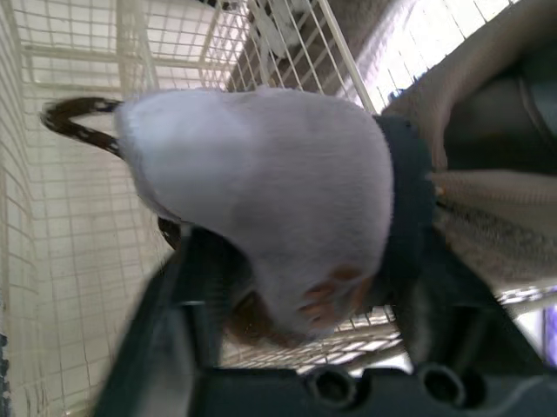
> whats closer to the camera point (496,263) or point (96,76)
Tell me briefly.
Point (496,263), it seems.
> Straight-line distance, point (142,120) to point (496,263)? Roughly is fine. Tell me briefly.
roughly 9 cm
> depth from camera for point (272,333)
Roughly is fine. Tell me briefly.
Roughly 8 cm.
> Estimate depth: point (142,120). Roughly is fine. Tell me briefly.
6 cm from the camera.
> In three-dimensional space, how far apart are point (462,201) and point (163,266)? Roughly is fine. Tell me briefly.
Looks like 7 cm.
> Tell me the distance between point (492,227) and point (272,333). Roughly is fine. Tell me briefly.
~6 cm
